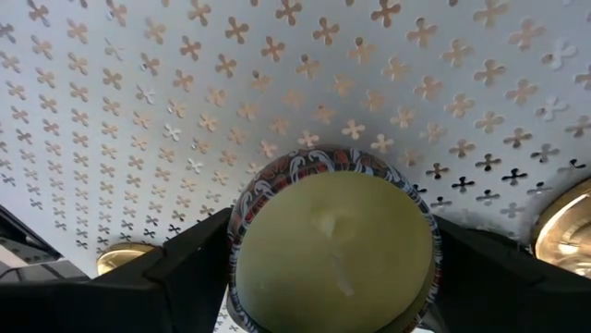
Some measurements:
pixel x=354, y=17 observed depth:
7.6 centimetres
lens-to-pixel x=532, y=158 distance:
9.4 centimetres
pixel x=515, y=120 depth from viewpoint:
8.7 centimetres
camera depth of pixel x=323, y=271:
9.4 centimetres
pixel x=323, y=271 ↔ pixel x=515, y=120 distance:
7.3 centimetres
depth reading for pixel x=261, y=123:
10.0 centimetres
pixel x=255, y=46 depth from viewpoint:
8.4 centimetres
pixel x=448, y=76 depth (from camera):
8.2 centimetres
